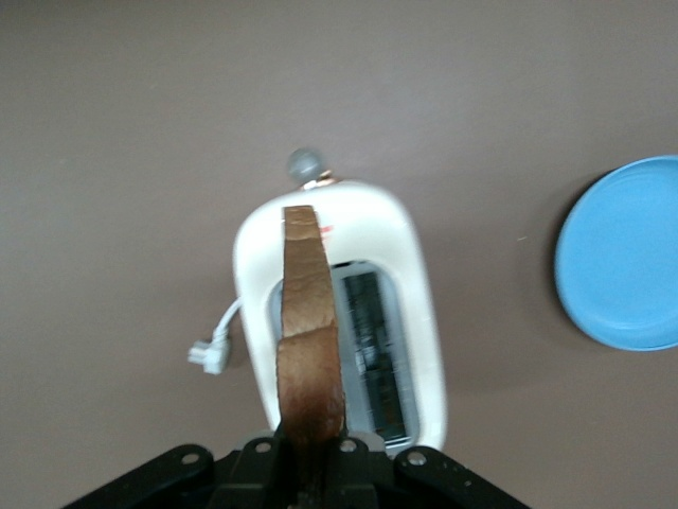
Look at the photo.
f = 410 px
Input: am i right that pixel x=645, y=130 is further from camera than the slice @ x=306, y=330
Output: yes
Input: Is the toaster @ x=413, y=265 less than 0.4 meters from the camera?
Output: yes
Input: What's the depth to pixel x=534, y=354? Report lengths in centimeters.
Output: 45.0 centimeters
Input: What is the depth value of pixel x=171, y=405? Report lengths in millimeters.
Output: 459 millimeters
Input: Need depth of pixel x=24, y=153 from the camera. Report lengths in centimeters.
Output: 41.3 centimeters
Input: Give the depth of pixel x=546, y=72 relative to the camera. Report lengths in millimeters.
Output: 400 millimeters
